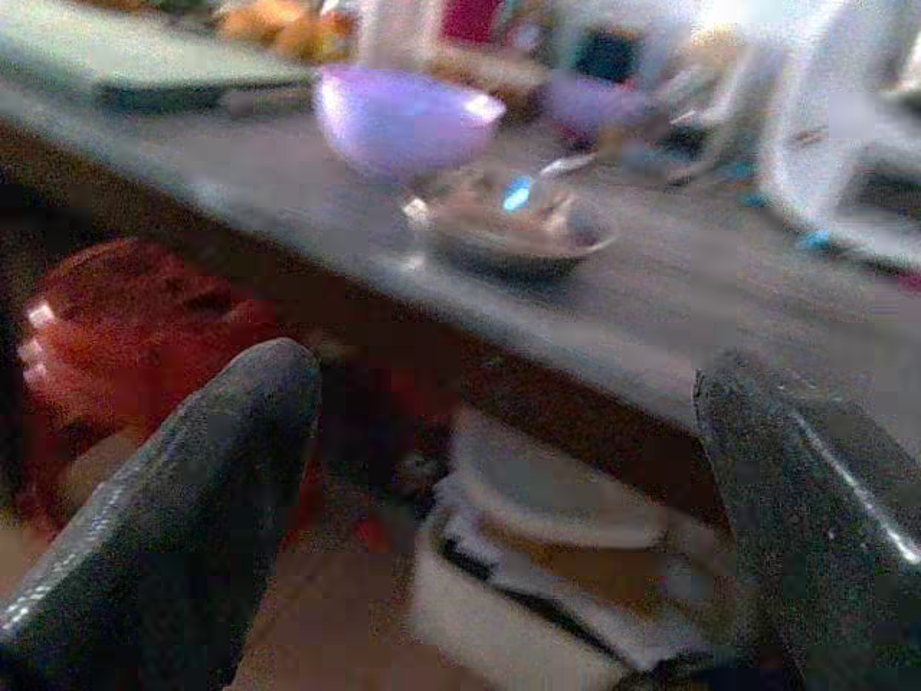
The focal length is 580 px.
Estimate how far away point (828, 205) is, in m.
0.525
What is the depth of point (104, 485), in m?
0.062
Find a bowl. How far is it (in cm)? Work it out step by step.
Position in the image: (400, 125)
Endpoints: (316, 111), (489, 142)
Size in the image = √((489 - 316)² + (142 - 111)²) = 176 px
True size ≈ 11.9 cm
Distance from the camera = focal length × true size / size in the image = 580 × 11.9 / 176 = 39.2 cm
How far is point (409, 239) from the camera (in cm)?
32.3
